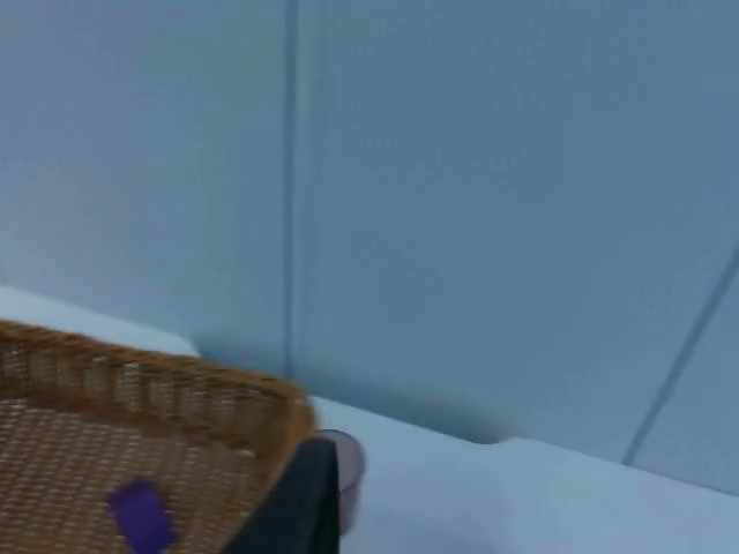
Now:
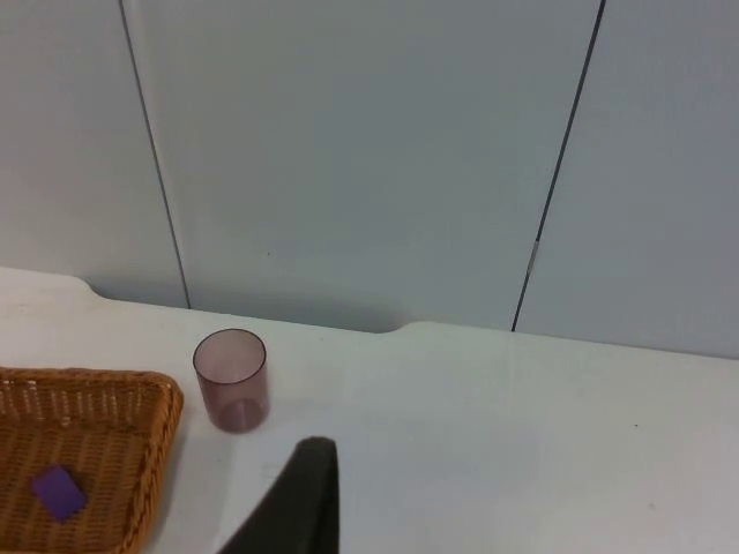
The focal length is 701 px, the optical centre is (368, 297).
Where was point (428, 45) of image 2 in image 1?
[585, 168]
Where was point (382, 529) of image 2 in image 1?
out of view
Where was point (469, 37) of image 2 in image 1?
[631, 165]
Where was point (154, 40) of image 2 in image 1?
[306, 133]
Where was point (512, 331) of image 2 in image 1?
[629, 467]
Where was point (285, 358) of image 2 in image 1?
[380, 457]
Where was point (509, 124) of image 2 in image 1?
[660, 255]
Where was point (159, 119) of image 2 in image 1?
[296, 205]
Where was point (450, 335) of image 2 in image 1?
[557, 458]
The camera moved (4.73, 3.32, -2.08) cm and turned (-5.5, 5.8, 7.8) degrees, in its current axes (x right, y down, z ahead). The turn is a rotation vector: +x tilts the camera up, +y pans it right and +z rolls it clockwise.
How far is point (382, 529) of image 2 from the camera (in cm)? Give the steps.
Match in image 1: out of view, so can't triangulate
Estimated depth ≈ 65.2 cm
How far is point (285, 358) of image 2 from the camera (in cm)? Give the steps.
Match in image 1: (380, 457)
Lens distortion: small
Without the rotation = (380, 457) rotated by (5.5, -5.8, -7.8) degrees = (326, 390)
Parallax in x = 326 - 285 = 41 px
Pixels from centre = 326 - 368 = -42 px
Depth = (focal length · move right - pixels from centre · move ahead) / parallax = (701 · 4.73 - (-42) · (-2.08)) / 41 = (3315.73 - 87.36) / 41 = 3228.37 / 41 = 78.7 cm
